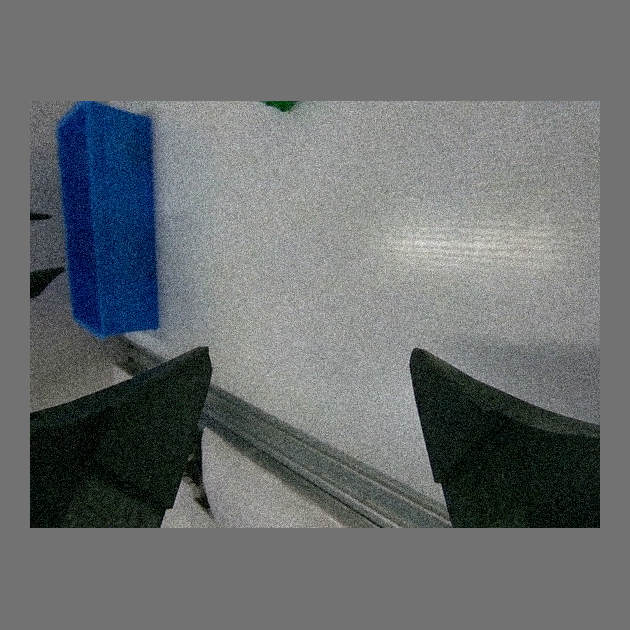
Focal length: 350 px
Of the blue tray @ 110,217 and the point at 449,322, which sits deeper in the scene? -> the blue tray @ 110,217
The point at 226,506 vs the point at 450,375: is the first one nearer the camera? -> no
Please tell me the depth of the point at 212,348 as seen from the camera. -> 464 mm
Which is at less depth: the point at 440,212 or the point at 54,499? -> the point at 54,499
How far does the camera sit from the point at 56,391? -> 694 mm
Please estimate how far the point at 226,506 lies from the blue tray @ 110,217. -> 442 mm
